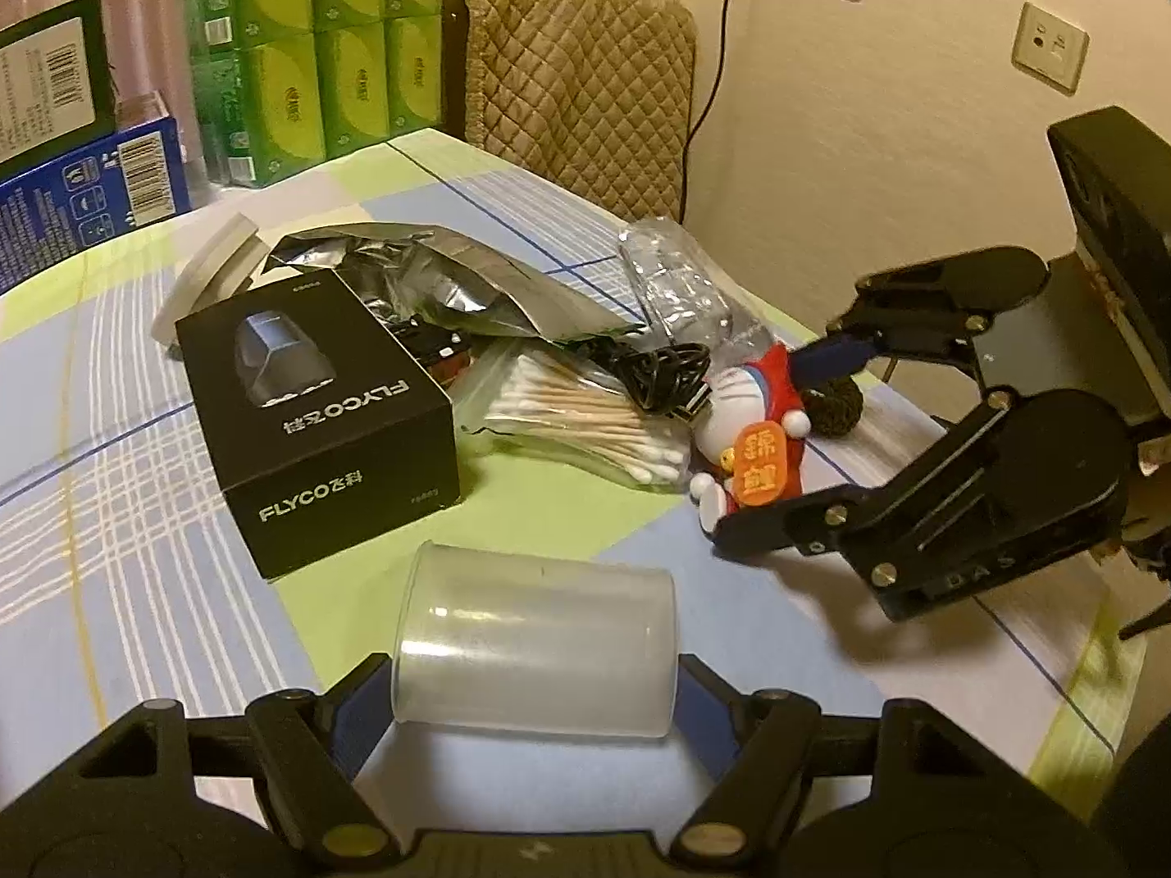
Prompt: Cutting away the image from the bottom up, is the toy gone before the translucent plastic cup?
[A] yes
[B] no
Response: B

Prompt: A person stands in front of the camera, facing it. Which of their hands, right or left, is farther from the blue carton seen at <120, 184>?
[A] right
[B] left
Response: B

Prompt: Which side edge of the image, right or left, would the blue carton seen at <120, 184> reach if pushed sideways along the longest route out?
[A] right
[B] left
Response: A

Prompt: Along the image's horizontal, which way should someone push the translucent plastic cup to move it toward the toy, right or left?
[A] right
[B] left
Response: A

Prompt: Compared with the toy, does the translucent plastic cup have more room between it and the photo's bottom edge?
[A] no
[B] yes
Response: A

Prompt: Suppose a light puff of air blows the translucent plastic cup slightly toward the camera's right. Do the translucent plastic cup and the toy end up closer together or further apart?
[A] closer together
[B] further apart
Response: A

